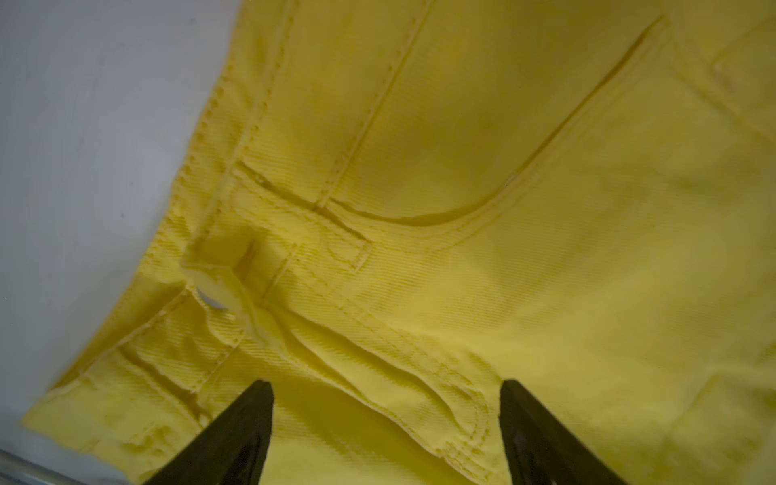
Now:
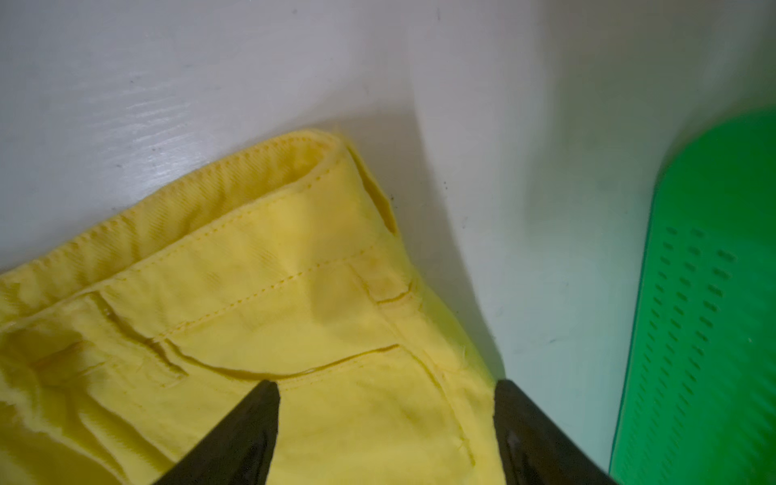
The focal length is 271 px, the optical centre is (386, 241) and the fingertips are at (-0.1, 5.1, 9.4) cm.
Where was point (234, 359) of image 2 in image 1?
[413, 200]
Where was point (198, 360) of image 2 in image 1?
[375, 214]
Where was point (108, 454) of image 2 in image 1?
[336, 372]
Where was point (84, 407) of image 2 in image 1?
[292, 322]
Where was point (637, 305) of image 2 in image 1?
out of view
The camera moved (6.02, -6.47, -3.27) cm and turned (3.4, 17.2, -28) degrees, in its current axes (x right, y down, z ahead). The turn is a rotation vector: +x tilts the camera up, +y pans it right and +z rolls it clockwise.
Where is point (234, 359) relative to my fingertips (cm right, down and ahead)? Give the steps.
Match in image 1: (413, 200)
Lens distortion: small
Without the rotation = (413, 200) rotated by (-3.4, -17.2, 28) degrees = (347, 213)
Disparity in y = 213 - 359 = -146 px
Pixels from centre = 213 - 241 = -28 px
Depth = (focal length * move down - pixels from centre * move ahead) / disparity = (271 * (-6.47) - (-28) * (-3.27)) / (-146) = (-1753.37 - 91.56) / (-146) = -1844.93 / (-146) = 12.6 cm
Right of the camera: about -7.1 cm
Down from the camera: about 5.1 cm
Offset = (right, down, depth) - fingertips = (-7.1, 5.1, 12.6) - (-0.1, 5.1, 9.4) = (-7.0, 0.0, 3.2) cm
Between the fingers? no
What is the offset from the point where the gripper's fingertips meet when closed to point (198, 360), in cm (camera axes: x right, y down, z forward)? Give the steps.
Match in image 1: (375, 214)
Lens distortion: small
Without the rotation = (375, 214) rotated by (-3.4, -17.2, 28) degrees = (305, 206)
Disparity in y = 206 - 360 = -154 px
Pixels from centre = 206 - 241 = -35 px
Depth = (focal length * move down - pixels from centre * move ahead) / disparity = (271 * (-6.47) - (-35) * (-3.27)) / (-154) = (-1753.37 - 114.45) / (-154) = -1867.82 / (-154) = 12.1 cm
Right of the camera: about -8.4 cm
Down from the camera: about 5.0 cm
Offset = (right, down, depth) - fingertips = (-8.4, 5.0, 12.1) - (-0.1, 5.1, 9.4) = (-8.3, -0.1, 2.7) cm
Between the fingers? no
